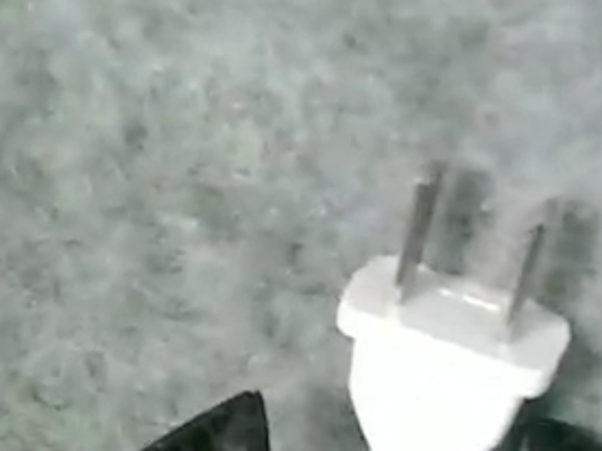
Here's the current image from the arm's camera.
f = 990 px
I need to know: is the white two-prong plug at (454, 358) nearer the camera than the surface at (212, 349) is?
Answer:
Yes.
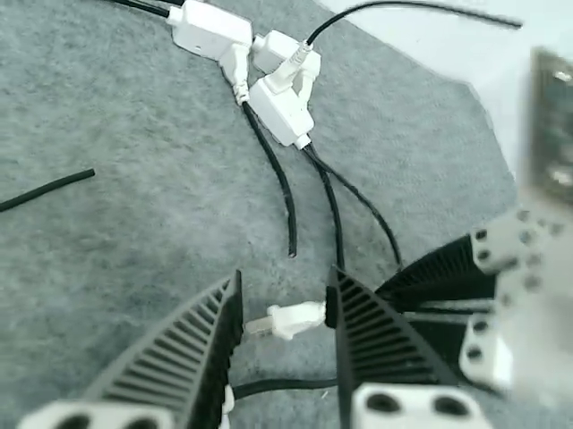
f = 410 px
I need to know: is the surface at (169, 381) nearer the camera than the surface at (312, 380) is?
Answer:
Yes.
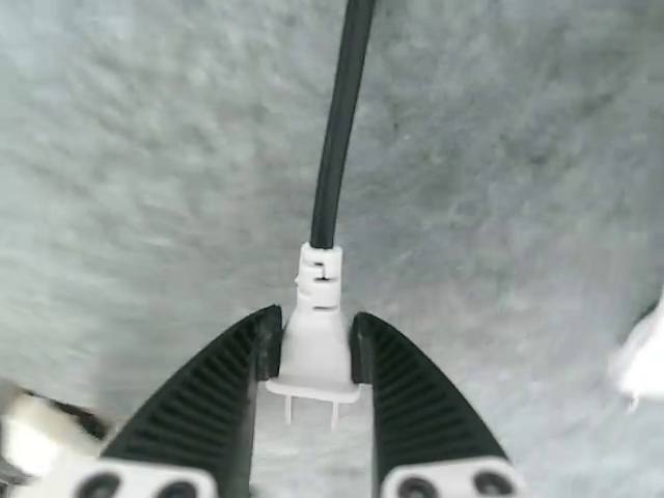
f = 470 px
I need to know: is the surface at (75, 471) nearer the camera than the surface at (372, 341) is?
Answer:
Yes.
